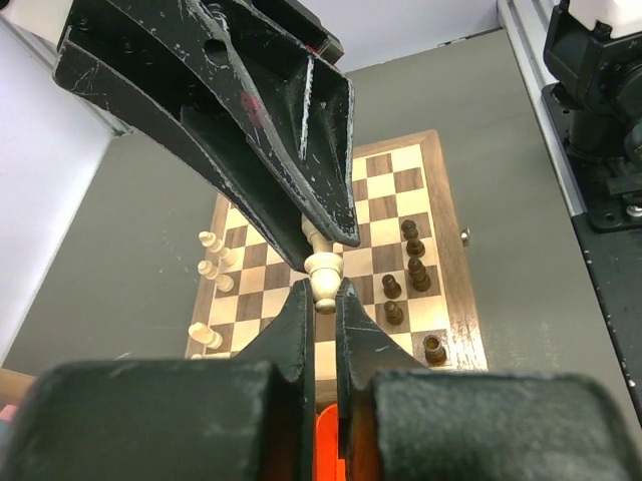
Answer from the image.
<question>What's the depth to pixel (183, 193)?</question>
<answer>0.585 meters</answer>
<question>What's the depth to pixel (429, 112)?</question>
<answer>0.499 meters</answer>
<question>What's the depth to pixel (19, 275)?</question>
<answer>0.592 meters</answer>
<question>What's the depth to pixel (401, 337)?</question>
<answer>0.335 meters</answer>
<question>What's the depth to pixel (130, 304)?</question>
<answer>0.501 meters</answer>
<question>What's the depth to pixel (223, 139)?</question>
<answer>0.156 meters</answer>
